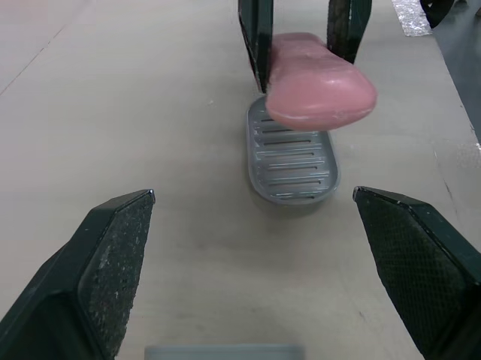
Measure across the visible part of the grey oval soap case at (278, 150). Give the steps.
Real size ≈ 5.6 cm
Edge pixels: (247, 150), (332, 150)
Apparent size = 332 − 247 = 85 px
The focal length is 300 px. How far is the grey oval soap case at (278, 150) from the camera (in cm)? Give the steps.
Depth = focal length × real size / apparent size = 300 × 5.6 / 85 = 19.8 cm
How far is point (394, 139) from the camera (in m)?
0.200
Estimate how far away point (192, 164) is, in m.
0.197
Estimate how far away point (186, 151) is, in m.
0.203
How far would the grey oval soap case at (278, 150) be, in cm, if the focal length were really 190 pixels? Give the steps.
Depth = focal length × real size / apparent size = 190 × 5.6 / 85 = 12.5 cm
